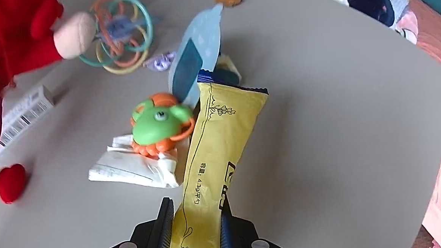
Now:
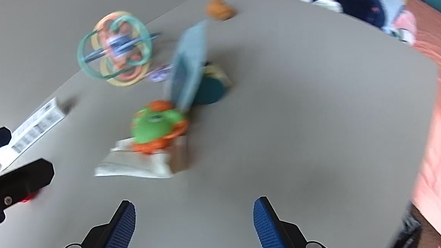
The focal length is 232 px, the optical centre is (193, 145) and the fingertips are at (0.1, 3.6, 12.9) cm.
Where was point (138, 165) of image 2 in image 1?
[139, 170]
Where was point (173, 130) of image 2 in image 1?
[182, 129]
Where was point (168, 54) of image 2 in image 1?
[170, 41]
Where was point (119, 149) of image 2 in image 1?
[117, 149]
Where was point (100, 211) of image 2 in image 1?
[96, 225]
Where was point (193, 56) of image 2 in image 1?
[204, 44]
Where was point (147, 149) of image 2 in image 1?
[150, 151]
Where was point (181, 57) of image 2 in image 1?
[186, 44]
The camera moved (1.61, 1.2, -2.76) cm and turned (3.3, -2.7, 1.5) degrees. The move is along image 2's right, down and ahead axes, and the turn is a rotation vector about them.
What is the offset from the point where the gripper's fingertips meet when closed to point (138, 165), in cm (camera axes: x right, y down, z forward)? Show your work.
Same point in image 1: (139, 170)
Lens distortion: small
With the camera's turn undone = (139, 170) rotated by (-3.3, 2.7, -1.5) degrees = (151, 185)
Parallax in y = 185 - 165 = 20 px
Pixels from centre = 185 - 145 = 40 px
Depth = (focal length * move down - pixels from centre * move ahead) / parallax = (232 * 1.2 - 40 * (-2.76)) / 20 = (278.4 - (-110.4)) / 20 = 388.8 / 20 = 19.4 cm
Right of the camera = (x - centre x) * depth / focal length = (138 - 193) * 19.4 / 232 = -4.6 cm
Down from the camera = (y - centre y) * depth / focal length = (165 - 145) * 19.4 / 232 = 1.7 cm
Offset = (right, down, depth) - fingertips = (-4.6, 1.7, 19.4) - (0.1, 3.6, 12.9) = (-4.7, -1.9, 6.5) cm
Is that point where the fingertips would close? no
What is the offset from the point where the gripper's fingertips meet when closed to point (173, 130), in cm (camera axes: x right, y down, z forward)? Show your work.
Same point in image 1: (182, 129)
Lens distortion: small
With the camera's turn undone = (182, 129) rotated by (-3.3, 2.7, -1.5) degrees = (193, 143)
Parallax in x = 193 - 173 = 20 px
Pixels from centre = 193 - 193 = 0 px
Depth = (focal length * move right - pixels from centre * move ahead) / parallax = (232 * 1.61 - 0 * (-2.76)) / 20 = (373.52 - 0) / 20 = 373.52 / 20 = 18.7 cm
Right of the camera = (x - centre x) * depth / focal length = (173 - 193) * 18.7 / 232 = -1.6 cm
Down from the camera = (y - centre y) * depth / focal length = (130 - 145) * 18.7 / 232 = -1.2 cm
Offset = (right, down, depth) - fingertips = (-1.6, -1.2, 18.7) - (0.1, 3.6, 12.9) = (-1.7, -4.8, 5.8) cm
Is that point where the fingertips would close? no
